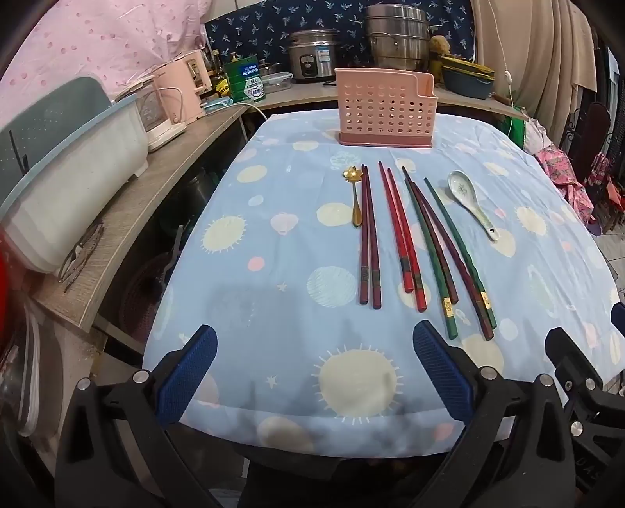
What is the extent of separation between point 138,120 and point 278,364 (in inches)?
21.04

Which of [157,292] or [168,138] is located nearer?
[168,138]

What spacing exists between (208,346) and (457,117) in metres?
0.760

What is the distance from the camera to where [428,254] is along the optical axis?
0.776 ft

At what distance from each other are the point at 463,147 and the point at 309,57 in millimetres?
762

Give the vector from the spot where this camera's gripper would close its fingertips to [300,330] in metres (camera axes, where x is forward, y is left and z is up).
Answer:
(0.072, 0.011, -0.033)

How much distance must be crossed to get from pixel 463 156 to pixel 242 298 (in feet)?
1.430

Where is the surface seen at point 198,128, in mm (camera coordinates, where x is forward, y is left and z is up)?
(543, 315, 344)

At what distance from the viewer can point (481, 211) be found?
25.9cm

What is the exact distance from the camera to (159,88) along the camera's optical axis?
489mm

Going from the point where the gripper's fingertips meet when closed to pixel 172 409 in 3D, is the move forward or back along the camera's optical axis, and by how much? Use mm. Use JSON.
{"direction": "back", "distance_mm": 70}

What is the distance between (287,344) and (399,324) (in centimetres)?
9.8

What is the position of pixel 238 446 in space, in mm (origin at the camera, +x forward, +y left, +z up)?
(147, 64, -163)

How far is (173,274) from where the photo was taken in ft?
0.875

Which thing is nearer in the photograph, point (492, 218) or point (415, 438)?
point (415, 438)

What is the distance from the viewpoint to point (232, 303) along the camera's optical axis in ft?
0.752

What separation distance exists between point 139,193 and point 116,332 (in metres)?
0.244

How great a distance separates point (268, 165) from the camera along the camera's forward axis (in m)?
0.391

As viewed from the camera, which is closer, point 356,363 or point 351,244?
point 356,363

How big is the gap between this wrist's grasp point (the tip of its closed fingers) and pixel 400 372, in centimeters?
10.0

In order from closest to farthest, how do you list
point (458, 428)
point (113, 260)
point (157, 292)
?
point (458, 428), point (113, 260), point (157, 292)

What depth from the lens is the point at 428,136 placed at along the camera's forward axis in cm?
38.0

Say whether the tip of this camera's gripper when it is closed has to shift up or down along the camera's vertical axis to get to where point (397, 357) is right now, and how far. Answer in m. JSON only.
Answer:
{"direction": "down", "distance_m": 0.050}

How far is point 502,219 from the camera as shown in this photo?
0.829ft

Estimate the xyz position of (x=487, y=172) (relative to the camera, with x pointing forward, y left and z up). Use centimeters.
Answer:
(32.1, -30.4, 14.1)

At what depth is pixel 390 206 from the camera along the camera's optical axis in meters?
0.289

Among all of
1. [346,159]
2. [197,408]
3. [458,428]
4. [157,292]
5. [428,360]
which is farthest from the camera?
[157,292]
